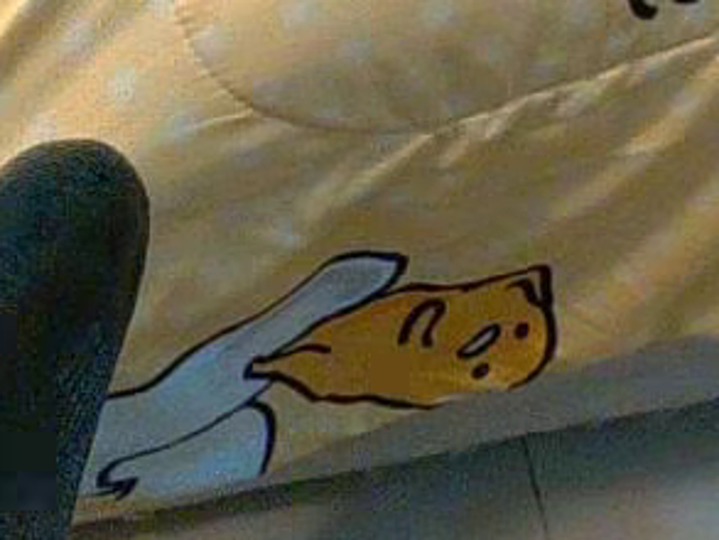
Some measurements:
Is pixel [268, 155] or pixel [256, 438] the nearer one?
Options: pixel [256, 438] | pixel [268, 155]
pixel [268, 155]

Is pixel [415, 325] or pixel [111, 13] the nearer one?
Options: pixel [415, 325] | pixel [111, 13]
pixel [111, 13]

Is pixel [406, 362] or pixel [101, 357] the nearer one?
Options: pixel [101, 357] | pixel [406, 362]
pixel [101, 357]

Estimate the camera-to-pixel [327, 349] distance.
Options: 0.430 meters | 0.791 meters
0.430 meters

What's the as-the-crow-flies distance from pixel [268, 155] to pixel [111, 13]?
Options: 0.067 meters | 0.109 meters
0.067 meters

